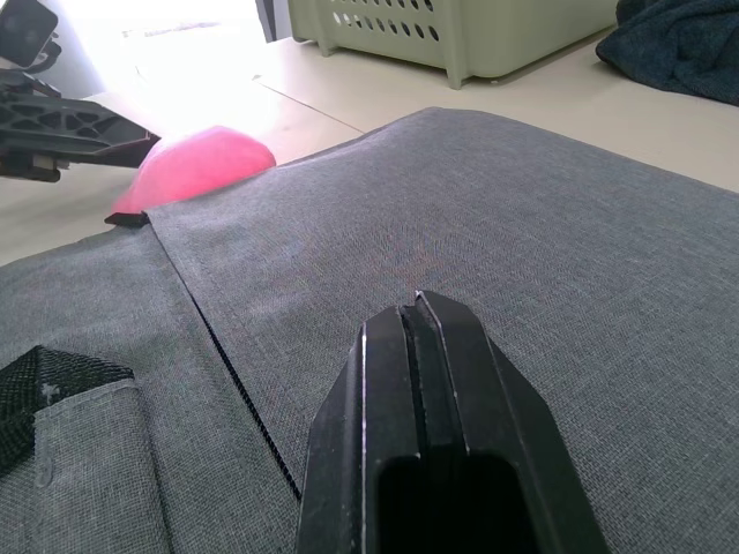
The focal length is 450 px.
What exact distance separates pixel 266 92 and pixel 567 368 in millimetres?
436

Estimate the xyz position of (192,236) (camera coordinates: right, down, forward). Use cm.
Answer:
(-6.5, -1.5, 16.8)

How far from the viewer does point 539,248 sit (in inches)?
5.12

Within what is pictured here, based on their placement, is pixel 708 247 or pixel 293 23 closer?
pixel 708 247

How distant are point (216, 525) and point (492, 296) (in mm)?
78

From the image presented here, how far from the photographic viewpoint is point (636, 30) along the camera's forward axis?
0.359 m

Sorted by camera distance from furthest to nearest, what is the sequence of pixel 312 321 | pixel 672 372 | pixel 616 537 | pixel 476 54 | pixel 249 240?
pixel 476 54
pixel 249 240
pixel 312 321
pixel 672 372
pixel 616 537

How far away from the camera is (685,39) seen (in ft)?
1.114

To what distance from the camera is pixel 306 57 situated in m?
0.519

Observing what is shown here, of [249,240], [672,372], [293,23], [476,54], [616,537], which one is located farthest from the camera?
[293,23]

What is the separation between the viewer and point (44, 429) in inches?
3.92

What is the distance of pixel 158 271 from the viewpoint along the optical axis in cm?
15.5

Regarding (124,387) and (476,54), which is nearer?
(124,387)

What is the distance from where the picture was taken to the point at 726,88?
309mm

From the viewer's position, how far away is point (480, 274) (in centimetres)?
12.2

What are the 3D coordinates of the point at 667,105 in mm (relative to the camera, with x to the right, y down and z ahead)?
(208, -118, 309)

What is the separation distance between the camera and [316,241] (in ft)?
0.479

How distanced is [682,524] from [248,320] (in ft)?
0.322

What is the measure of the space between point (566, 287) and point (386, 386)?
7.2 centimetres

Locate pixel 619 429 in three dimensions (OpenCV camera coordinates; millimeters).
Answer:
(46, 28, 83)

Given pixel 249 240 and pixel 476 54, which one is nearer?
pixel 249 240

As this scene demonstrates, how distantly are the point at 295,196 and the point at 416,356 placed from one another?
125mm
